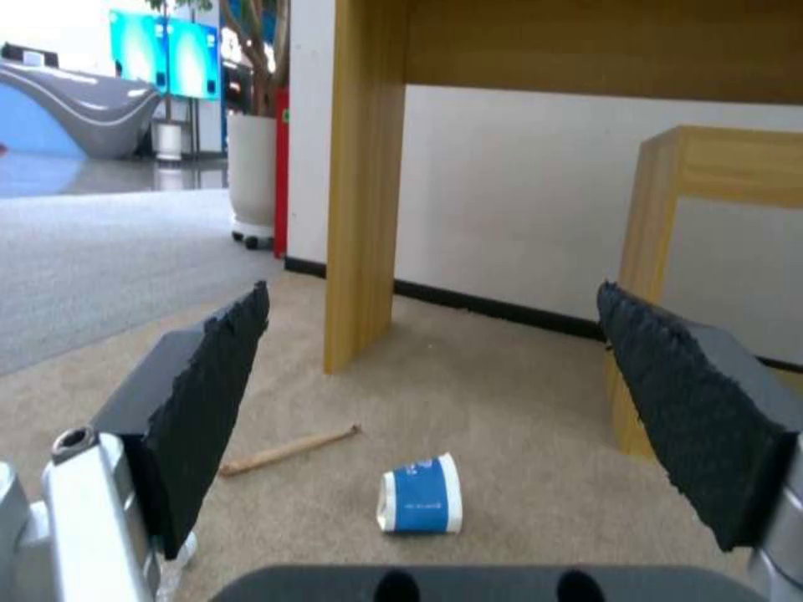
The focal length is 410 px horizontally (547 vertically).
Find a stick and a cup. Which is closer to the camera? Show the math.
Stick: pixel (288, 450), depth ≈ 71.3 cm
Cup: pixel (420, 495), depth ≈ 59.2 cm
Compare the depths: 59.2 < 71.3
Closer to the camera: cup
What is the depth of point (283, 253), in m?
1.959
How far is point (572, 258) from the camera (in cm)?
138.7
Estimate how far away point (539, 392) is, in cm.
101.6
